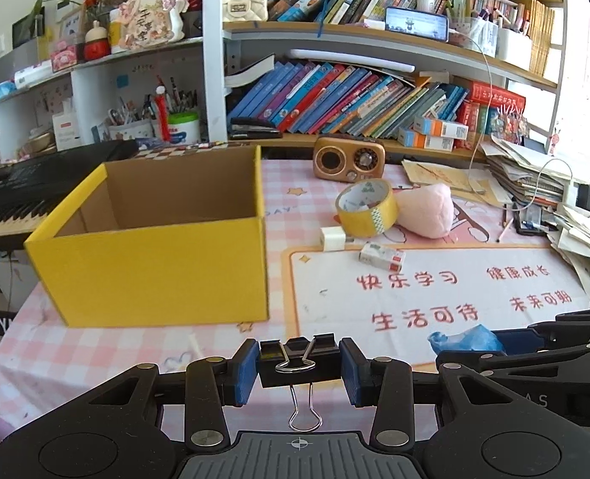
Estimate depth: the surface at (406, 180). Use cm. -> approx. 64 cm
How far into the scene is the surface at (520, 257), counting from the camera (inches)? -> approx. 16 in
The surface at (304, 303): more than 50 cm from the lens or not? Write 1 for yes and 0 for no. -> 0
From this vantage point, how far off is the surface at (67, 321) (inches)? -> approx. 11 in
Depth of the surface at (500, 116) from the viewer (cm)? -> approx. 69 cm
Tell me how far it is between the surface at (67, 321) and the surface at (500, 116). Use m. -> approx. 1.02 m
